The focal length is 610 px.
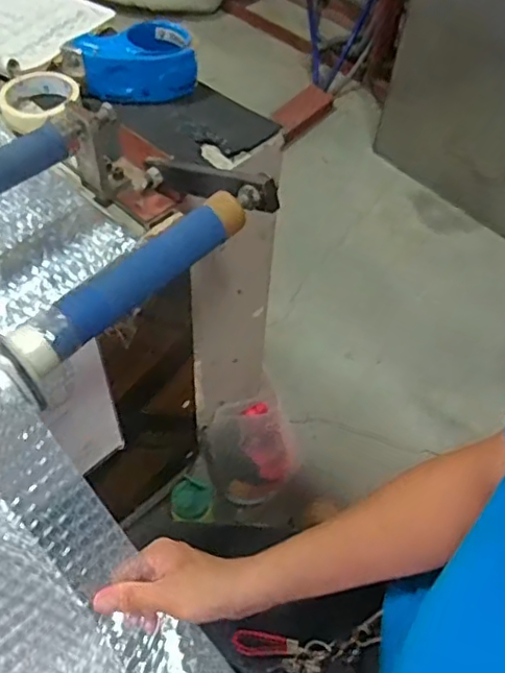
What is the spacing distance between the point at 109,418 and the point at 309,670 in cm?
40.6

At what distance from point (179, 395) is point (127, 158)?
0.364 m

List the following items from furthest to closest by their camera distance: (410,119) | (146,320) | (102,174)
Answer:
(410,119) → (146,320) → (102,174)

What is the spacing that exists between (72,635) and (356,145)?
1798mm

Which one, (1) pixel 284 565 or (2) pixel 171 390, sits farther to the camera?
(2) pixel 171 390

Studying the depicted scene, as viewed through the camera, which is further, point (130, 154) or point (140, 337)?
point (140, 337)

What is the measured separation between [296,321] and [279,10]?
1.689m

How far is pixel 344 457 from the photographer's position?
1.385 meters

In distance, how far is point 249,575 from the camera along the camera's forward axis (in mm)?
450

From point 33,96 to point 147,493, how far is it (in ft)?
2.047

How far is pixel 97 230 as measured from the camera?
0.620m

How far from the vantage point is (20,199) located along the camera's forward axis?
0.635 metres

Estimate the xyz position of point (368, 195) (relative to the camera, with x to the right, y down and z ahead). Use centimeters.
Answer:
(33.7, -40.9, 182.0)

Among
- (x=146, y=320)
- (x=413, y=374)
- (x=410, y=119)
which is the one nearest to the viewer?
(x=146, y=320)

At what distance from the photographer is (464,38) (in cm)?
164.8

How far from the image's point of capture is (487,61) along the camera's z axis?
170.3 cm

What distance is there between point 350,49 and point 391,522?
2.078m

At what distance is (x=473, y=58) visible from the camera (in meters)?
1.717

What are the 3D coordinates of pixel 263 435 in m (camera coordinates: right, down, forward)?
(0.021, 0.194, 1.186)

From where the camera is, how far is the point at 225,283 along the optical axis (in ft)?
2.798

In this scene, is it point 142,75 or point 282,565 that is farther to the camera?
point 142,75

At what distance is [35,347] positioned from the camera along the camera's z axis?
16.76 inches

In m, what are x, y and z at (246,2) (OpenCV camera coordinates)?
(-0.026, -1.305, 2.459)
